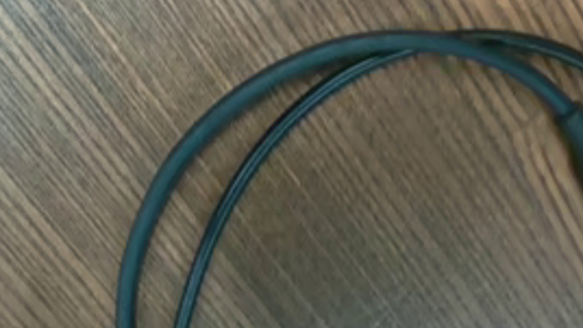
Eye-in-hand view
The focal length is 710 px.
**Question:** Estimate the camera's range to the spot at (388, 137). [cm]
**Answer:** 15.7 cm.

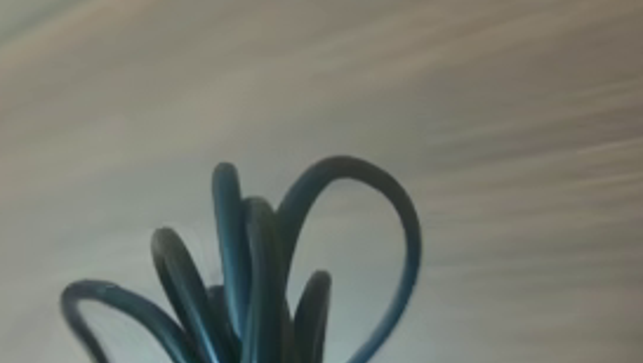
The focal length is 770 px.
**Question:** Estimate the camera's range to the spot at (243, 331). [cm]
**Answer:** 8.4 cm.

